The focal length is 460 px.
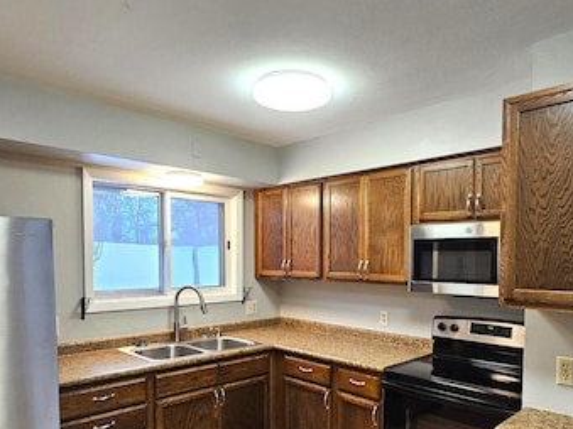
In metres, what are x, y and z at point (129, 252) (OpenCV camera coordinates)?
(-1.17, 0.31, 3.51)

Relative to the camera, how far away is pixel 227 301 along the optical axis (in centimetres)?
397

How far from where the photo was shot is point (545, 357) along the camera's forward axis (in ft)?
6.33

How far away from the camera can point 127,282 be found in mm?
3460

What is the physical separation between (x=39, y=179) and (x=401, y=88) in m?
2.31

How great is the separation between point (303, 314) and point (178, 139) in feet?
6.03

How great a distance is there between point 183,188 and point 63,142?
110 centimetres

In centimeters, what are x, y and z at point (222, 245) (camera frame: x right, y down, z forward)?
(-56, 30, 412)

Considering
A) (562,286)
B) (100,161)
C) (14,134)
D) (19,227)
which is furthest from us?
(100,161)

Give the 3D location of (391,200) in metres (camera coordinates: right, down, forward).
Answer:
(0.71, -0.08, 3.10)

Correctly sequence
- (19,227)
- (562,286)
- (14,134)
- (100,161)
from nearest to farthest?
1. (562,286)
2. (19,227)
3. (14,134)
4. (100,161)

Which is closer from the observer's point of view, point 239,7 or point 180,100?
point 239,7

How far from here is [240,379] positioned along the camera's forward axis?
313 centimetres

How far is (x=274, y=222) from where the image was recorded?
4019 millimetres

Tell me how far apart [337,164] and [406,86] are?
3.20ft

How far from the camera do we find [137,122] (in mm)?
3140

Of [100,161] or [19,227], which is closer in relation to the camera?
[19,227]

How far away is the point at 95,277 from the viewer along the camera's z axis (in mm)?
3294

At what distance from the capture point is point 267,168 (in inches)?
156

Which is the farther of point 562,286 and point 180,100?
point 180,100

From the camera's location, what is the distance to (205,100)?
2.94 meters

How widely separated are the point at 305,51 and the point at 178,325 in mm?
2237

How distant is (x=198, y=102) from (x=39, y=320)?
157 centimetres
